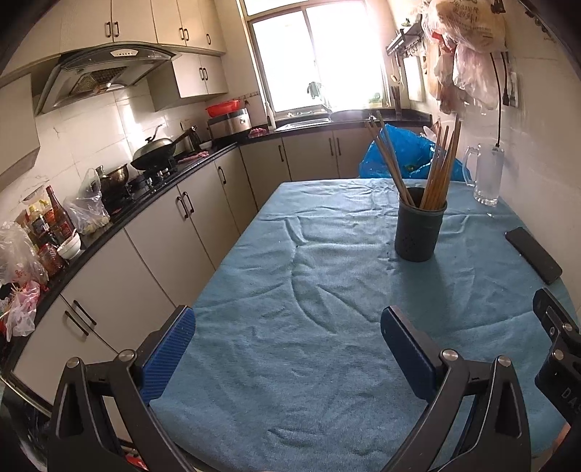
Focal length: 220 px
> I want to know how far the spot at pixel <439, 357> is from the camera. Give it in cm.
~6.1 cm.
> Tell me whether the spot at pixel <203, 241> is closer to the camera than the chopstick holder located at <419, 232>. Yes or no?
No.
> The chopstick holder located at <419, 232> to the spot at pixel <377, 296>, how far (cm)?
~11.6 cm.
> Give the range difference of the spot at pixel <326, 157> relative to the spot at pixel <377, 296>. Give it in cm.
~120.6 cm.
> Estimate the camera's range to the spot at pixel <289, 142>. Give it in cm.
~149.6 cm.
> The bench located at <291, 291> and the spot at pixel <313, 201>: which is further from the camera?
The spot at pixel <313, 201>.
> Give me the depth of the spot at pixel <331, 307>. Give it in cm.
~29.6 cm.
